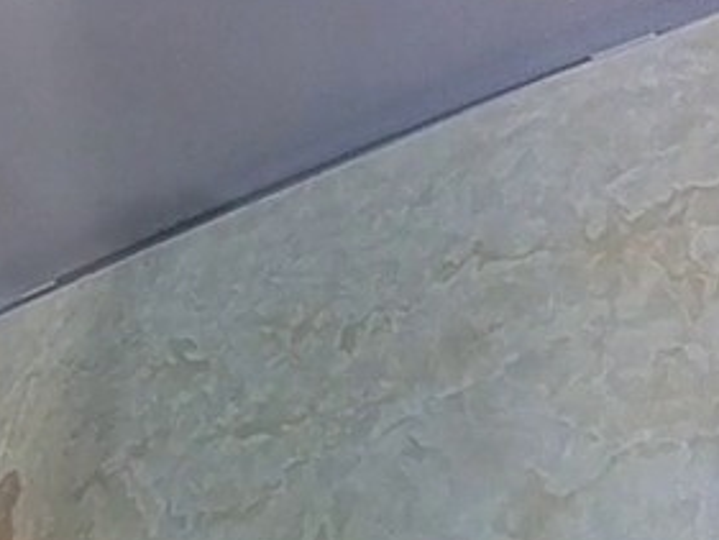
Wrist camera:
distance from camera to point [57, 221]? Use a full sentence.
The z-distance from the camera to point [57, 221] is 65.9cm.

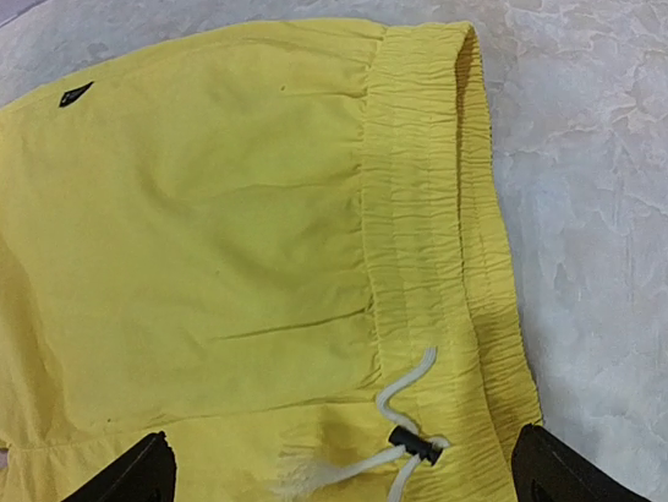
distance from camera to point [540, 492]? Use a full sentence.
The z-distance from the camera to point [540, 492] is 7.9cm.

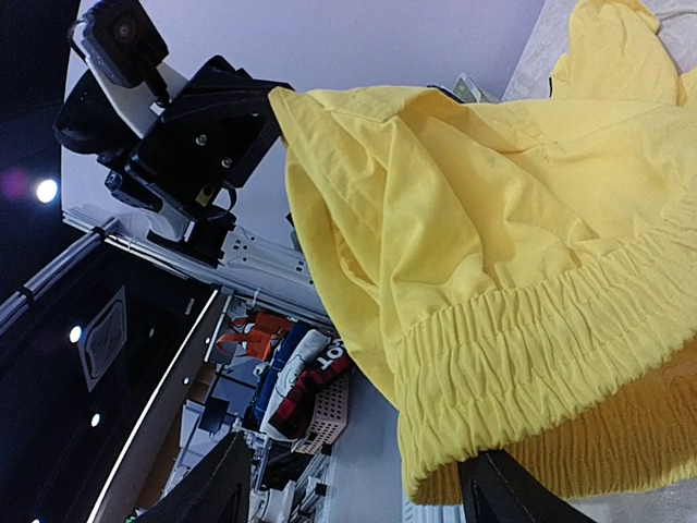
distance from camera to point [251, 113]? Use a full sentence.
The z-distance from the camera to point [251, 113] is 17.0cm.

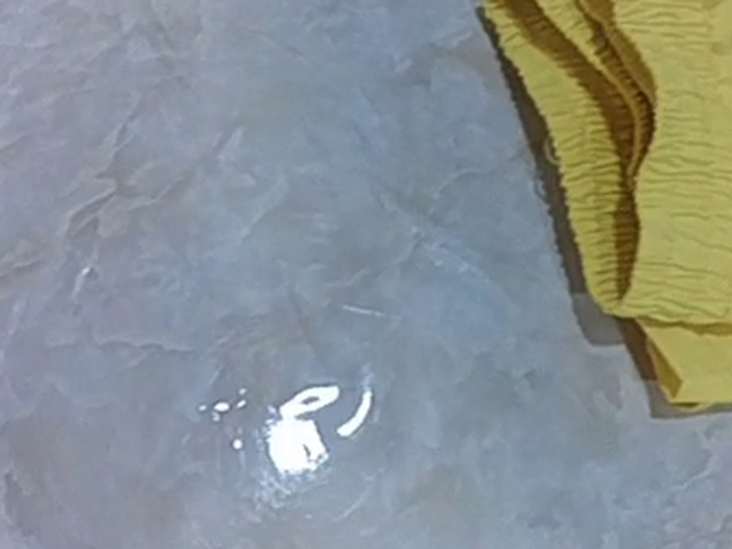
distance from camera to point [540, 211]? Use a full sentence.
The z-distance from the camera to point [540, 211] is 29.2cm.

